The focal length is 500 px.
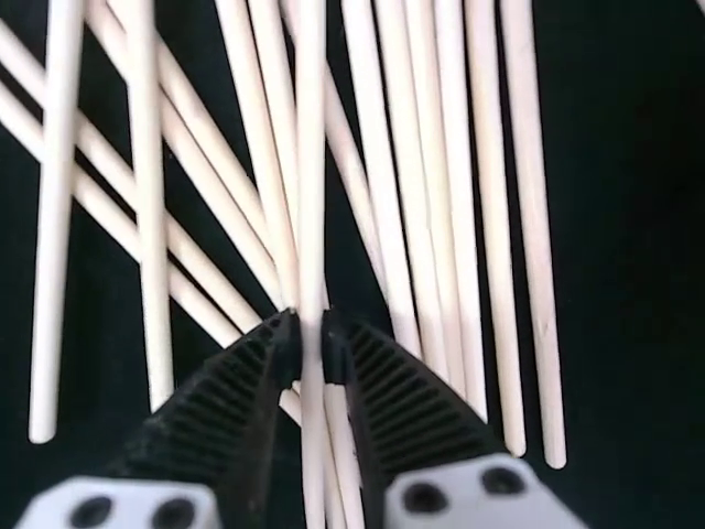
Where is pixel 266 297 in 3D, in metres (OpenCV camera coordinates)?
(-0.027, 0.009, 0.134)

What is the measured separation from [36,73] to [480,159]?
0.342 ft

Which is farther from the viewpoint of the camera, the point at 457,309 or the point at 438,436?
the point at 457,309

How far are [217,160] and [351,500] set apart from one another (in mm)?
108

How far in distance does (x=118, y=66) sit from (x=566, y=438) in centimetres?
15.8

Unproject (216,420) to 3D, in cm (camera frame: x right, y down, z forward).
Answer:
(-2.8, 3.0, 9.5)

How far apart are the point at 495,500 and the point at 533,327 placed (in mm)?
71

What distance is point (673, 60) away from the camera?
0.118 m

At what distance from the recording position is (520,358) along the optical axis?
14.3cm

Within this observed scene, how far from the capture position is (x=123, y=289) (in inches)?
5.18

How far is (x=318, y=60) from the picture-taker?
10.9 centimetres

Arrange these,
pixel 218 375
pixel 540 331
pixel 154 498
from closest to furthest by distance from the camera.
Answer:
1. pixel 154 498
2. pixel 218 375
3. pixel 540 331

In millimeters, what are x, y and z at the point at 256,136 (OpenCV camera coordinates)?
(-26, -30, 118)

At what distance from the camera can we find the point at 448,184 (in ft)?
0.405

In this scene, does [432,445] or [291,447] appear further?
[291,447]

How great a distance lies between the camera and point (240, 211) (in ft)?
0.415

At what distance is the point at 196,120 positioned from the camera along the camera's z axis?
0.117 m

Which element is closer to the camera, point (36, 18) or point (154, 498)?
point (154, 498)

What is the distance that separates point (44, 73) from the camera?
0.368 ft

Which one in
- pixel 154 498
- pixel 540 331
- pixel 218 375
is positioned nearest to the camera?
pixel 154 498

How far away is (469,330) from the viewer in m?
0.136

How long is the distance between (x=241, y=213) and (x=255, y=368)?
4.1cm

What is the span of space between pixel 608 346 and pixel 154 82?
0.137 metres
